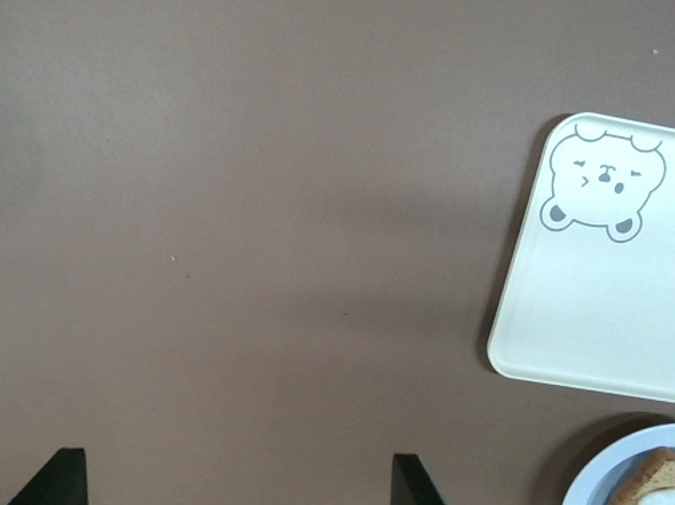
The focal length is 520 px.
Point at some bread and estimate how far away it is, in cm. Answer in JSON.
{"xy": [664, 468], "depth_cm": 52.7}
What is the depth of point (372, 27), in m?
0.461
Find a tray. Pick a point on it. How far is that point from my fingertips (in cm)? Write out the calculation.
Where the fingertips would meet: at (240, 479), depth ≈ 16.4 cm
Tray: at (596, 310), depth ≈ 52.6 cm
Ahead = object depth - fingertip depth = 52.6 - 16.4 = 36.2 cm
Right of the fingertips ≈ 34.2 cm
Down from the fingertips ≈ -3.5 cm
Total distance = √(ahead² + right² + down²) = √(36.2² + 34.2² + (-3.5)²) = 49.9 cm
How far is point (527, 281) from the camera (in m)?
0.516
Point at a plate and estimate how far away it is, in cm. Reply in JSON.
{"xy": [614, 464], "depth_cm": 53.9}
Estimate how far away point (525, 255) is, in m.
0.510
